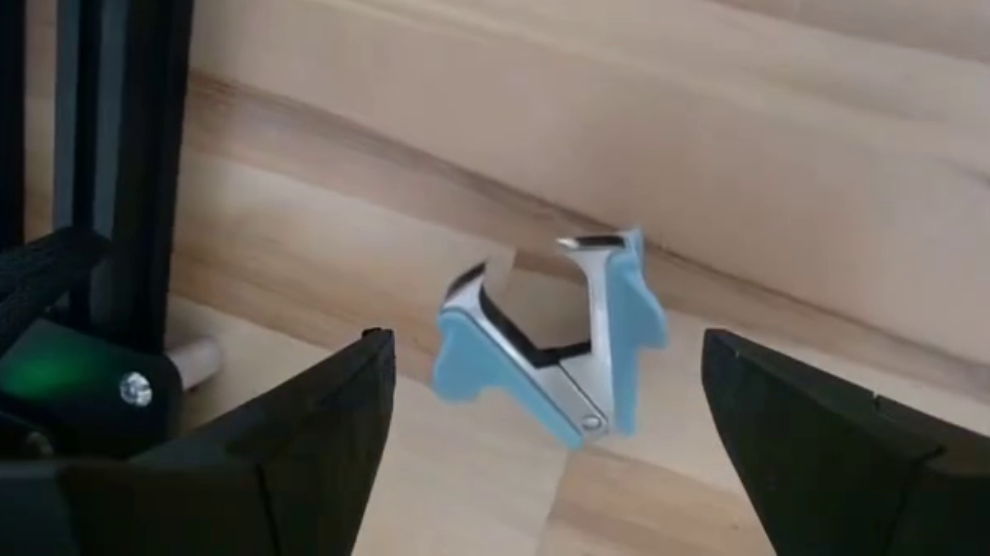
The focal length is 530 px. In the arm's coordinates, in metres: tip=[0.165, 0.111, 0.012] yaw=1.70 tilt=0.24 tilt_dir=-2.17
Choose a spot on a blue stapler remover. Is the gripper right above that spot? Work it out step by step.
Blue stapler remover: pixel (553, 356)
Spot straight below the gripper: (566, 317)
Offset right in the image ≈ -0.002 m
Offset up in the image ≈ -0.005 m
Image right, in the arm's axes = (cos(yaw), sin(yaw)) = (cos(1.70), sin(1.70)) = (-0.129, 0.992)
Image up, in the arm's axes = (-sin(yaw), cos(yaw)) = (-0.992, -0.129)
Move = offset right · image right + offset up · image up = -0.002 · (-0.129, 0.992) + (-0.005) · (-0.992, -0.129) = (0.005, -0.001) m
New position = tip + move = (0.165, 0.111) + (0.005, -0.001) = (0.170, 0.110) m
Distance to move = √(0.005² + (-0.001)²) = 0.005 m
Lined up (within 0.02 m)? 0.005 < 0.02, so yes
